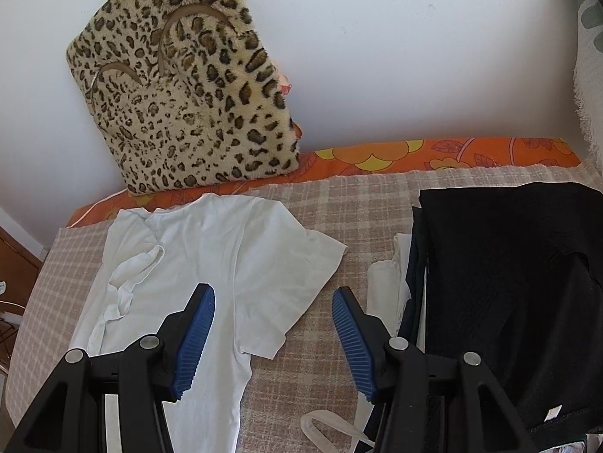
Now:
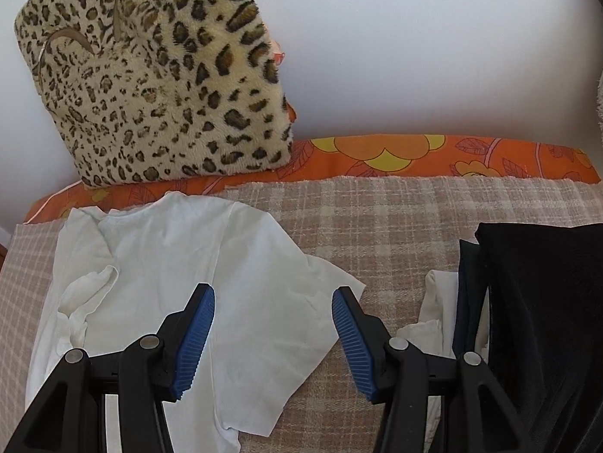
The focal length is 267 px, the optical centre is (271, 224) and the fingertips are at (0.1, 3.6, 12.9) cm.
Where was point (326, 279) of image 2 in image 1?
[320, 244]
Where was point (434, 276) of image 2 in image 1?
[397, 236]
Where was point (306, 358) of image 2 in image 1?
[303, 297]
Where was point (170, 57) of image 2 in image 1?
[205, 91]
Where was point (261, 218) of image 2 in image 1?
[274, 205]
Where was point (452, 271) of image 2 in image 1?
[411, 233]
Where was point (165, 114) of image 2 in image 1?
[202, 134]
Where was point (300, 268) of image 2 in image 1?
[300, 237]
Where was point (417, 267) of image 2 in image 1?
[390, 235]
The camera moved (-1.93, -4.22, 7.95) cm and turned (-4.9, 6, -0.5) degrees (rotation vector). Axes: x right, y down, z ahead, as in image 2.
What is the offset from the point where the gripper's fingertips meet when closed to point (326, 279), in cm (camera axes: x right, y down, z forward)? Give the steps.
In image 1: (320, 244)
Lens distortion: small
Without the rotation = (320, 244) rotated by (4.9, -6, 0.5) degrees = (291, 221)
Shift in y = 221 − 279 = -58 px
Pixels from centre = 221 − 224 = -3 px
Depth = (focal length × move down − pixels from centre × move ahead) ÷ shift = (267 × (-4.22) − (-3) × 7.95) ÷ (-58) = (-1126.74 − (-23.85)) ÷ (-58) = -1102.89 ÷ (-58) = 19.0 cm
Right of the camera ≈ 4.1 cm
Down from the camera ≈ 4.1 cm
From the fingertips = (right, down, depth) − fingertips = (4.1, 4.1, 19.0) − (0.1, 3.6, 12.9) = (4.0, 0.5, 6.1) cm
Would the fingertips close on that exact spot? no
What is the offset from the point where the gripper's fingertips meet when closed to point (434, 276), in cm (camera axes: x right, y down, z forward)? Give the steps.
In image 1: (397, 236)
Lens distortion: too large to triangulate
Depth ≈ 15.5 cm
Right of the camera ≈ 11.1 cm
Down from the camera ≈ 3.6 cm
From the fingertips = (right, down, depth) − fingertips = (11.1, 3.6, 15.5) − (0.1, 3.6, 12.9) = (11.0, 0.0, 2.6) cm
Would the fingertips close on that exact spot? no
